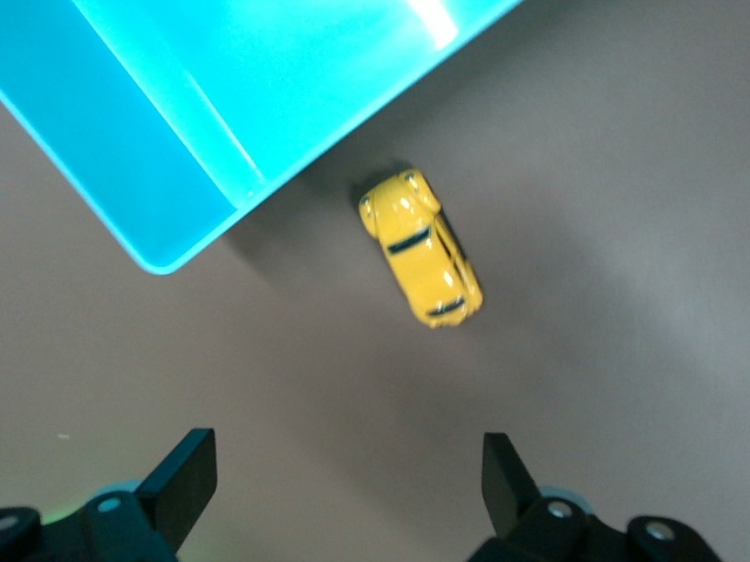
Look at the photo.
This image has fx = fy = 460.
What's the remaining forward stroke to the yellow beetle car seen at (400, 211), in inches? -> To be level with the yellow beetle car seen at (400, 211), the gripper must still advance 5.2 inches.
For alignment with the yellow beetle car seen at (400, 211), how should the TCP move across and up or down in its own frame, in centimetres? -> To line the gripper up with the yellow beetle car seen at (400, 211) in its own frame, it should move 2.4 centimetres right and 9.8 centimetres up.
